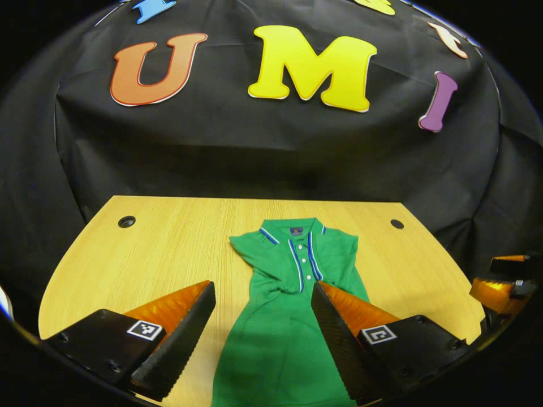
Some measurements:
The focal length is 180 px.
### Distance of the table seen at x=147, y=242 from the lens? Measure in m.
Estimated at 0.365 m.

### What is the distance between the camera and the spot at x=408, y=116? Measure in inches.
The camera is 16.1 in from the spot at x=408, y=116.

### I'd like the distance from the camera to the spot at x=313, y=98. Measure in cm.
About 40.4 cm.

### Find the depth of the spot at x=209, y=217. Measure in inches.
Somewhere near 19.2 in.

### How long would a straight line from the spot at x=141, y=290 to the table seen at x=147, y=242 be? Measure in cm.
About 16.0 cm.

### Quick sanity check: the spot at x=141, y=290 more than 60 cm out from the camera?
No.

